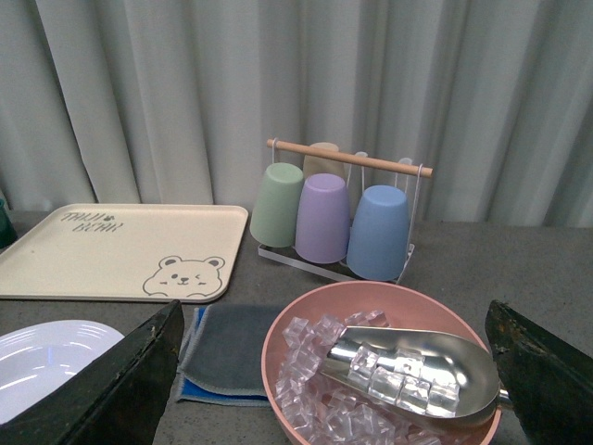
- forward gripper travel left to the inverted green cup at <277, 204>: 37.8 cm
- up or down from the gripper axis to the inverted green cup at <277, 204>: down
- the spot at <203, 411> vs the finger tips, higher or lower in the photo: lower
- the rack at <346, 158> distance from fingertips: 44.8 cm
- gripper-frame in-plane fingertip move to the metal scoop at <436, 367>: right: 11.1 cm and down: 19.1 cm
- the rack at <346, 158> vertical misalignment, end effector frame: down: 10.9 cm
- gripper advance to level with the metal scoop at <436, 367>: 13.6 cm
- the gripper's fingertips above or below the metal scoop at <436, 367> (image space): above
